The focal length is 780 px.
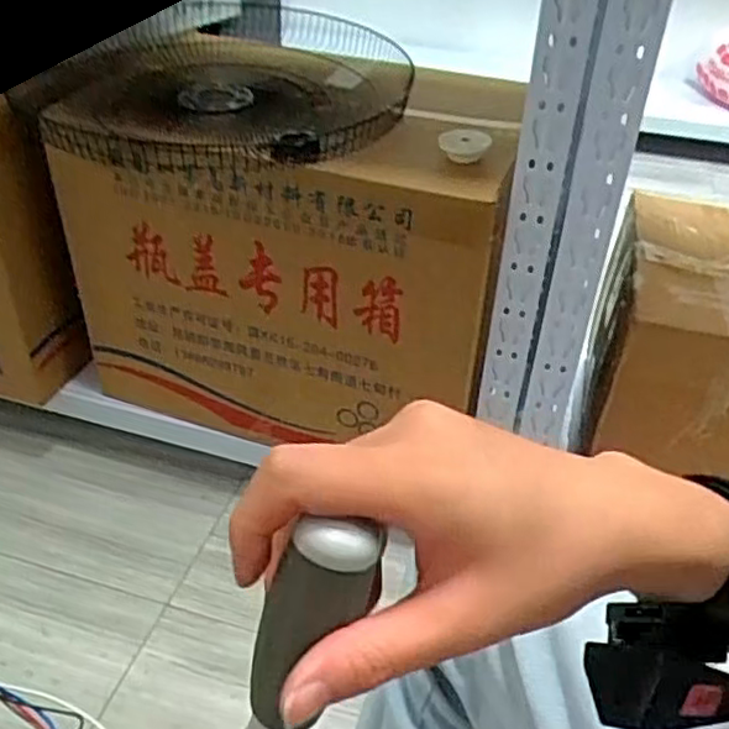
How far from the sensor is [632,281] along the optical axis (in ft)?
3.182

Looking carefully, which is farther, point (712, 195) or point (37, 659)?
point (712, 195)

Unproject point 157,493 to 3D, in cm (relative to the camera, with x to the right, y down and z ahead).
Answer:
(-34.8, 21.7, 131.4)

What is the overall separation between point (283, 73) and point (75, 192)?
0.372m

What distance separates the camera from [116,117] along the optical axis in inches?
41.31

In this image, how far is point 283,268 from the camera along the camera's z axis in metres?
1.012

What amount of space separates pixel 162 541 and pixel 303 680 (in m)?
1.075

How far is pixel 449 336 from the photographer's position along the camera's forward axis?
100.2 cm

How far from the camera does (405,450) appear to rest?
233 millimetres

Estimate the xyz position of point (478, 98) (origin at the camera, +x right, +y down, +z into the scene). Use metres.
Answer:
(0.152, -0.354, 1.039)

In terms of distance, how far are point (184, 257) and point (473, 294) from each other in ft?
1.328

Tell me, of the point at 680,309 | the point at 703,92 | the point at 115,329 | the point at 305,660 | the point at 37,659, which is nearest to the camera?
the point at 305,660

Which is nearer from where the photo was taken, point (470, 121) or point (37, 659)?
point (470, 121)

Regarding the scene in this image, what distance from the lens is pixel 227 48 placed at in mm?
1322

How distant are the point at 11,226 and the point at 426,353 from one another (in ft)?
1.981

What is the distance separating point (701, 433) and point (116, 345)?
2.807ft

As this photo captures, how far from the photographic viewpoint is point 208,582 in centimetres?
115.8

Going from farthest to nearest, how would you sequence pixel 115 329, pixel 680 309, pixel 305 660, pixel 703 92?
pixel 703 92
pixel 115 329
pixel 680 309
pixel 305 660

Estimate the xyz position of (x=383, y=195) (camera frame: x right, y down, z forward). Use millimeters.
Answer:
(22, -191, 885)

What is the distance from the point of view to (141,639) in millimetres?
1091

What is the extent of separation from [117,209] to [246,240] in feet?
0.596

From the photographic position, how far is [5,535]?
4.116 ft

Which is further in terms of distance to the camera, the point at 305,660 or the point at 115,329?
the point at 115,329
